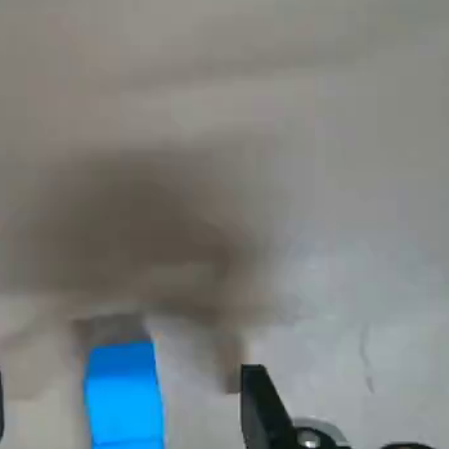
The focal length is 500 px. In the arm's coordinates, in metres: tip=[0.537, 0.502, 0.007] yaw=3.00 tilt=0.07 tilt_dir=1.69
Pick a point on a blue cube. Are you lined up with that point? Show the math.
Blue cube: at (121, 404)
Going straight down, the gripper lands at: (124, 376)
Offset right in the image ~ 0.000 m
Offset up in the image ~ 0.002 m
Image right, in the arm's axes = (cos(yaw), sin(yaw)) = (cos(3.00), sin(3.00)) = (-0.990, 0.141)
Image up, in the arm's axes = (-sin(yaw), cos(yaw)) = (-0.141, -0.990)
Move = offset right * image right + offset up * image up = 0.000 * (-0.990, 0.141) + 0.002 * (-0.141, -0.990) = (0.000, -0.002) m
New position = tip + move = (0.537, 0.502) + (0.000, -0.002) = (0.537, 0.500) m
Distance to move = sqrt(0.000**2 + (-0.002)**2) = 0.002 m
Lined up (within 0.02 m)? 0.002 < 0.02, so yes
